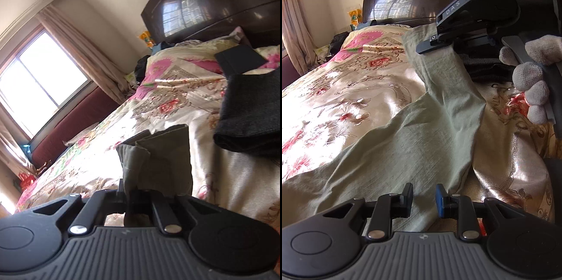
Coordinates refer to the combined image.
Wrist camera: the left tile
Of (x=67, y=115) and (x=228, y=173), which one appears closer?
(x=228, y=173)

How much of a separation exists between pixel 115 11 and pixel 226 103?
223.5 cm

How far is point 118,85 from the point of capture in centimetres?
218.7

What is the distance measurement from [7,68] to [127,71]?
6.823ft

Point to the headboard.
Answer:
(214, 19)

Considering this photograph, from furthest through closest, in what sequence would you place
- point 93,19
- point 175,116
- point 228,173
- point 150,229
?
point 93,19, point 175,116, point 228,173, point 150,229

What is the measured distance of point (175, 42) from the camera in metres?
1.05

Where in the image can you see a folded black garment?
(261, 112)

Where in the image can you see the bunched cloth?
(134, 163)

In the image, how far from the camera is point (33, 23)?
5.170 ft

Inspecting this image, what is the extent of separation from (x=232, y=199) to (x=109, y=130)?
758 millimetres

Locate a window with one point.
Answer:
[39,81]

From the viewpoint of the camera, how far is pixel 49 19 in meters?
1.66

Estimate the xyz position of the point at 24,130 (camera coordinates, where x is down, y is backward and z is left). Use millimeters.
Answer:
(-176, -2109, 1874)

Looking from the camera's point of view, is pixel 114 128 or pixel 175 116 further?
pixel 114 128

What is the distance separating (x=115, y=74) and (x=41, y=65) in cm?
125.9

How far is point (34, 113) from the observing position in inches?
86.43

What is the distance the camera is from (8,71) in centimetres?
184.5

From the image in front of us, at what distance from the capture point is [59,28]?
69.08 inches

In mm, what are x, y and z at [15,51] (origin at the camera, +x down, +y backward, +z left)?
(-1466, -1685, 1938)

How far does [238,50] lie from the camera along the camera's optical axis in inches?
17.98
